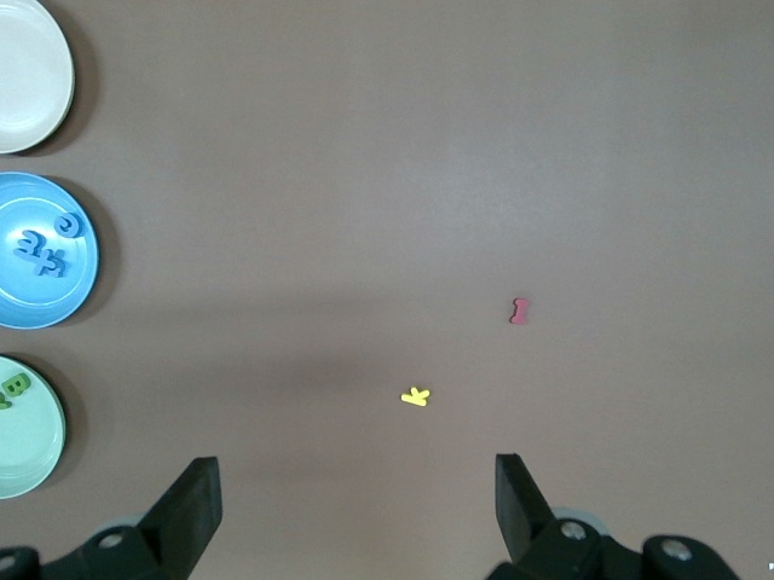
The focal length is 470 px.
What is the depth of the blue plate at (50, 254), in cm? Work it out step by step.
Physical span ≈ 18.4 cm
Opposite edges: (49, 180), (49, 325)
Span in the image = 325 − 180 = 145 px
Distance = focal length × physical span ÷ span in the image = 470 × 18.4 ÷ 145 = 59.6 cm
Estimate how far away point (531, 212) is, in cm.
58.4
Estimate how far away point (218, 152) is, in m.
0.586
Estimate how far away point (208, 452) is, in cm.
63.3
